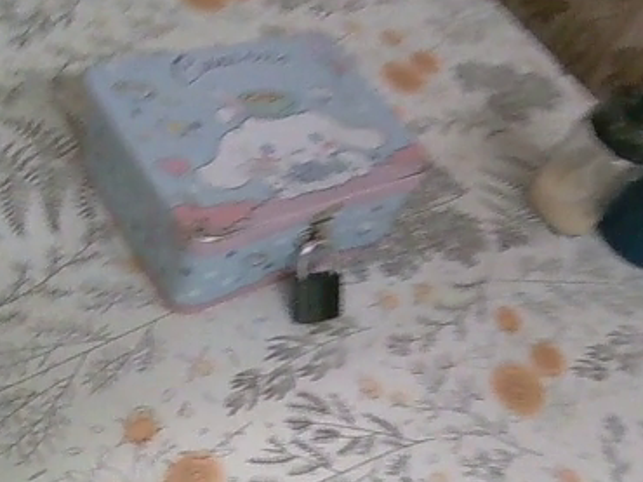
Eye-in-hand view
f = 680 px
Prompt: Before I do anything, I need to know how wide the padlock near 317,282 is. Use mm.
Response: Around 28 millimetres across.

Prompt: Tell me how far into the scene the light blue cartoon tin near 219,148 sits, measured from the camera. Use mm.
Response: I'd estimate 369 millimetres.

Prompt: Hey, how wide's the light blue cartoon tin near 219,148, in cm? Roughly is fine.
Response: I'd put it at 18 centimetres.

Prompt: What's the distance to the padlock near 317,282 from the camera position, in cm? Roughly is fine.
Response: Around 41 centimetres.

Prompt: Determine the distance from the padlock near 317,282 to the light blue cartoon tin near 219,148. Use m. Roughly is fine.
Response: I get 0.10 metres.

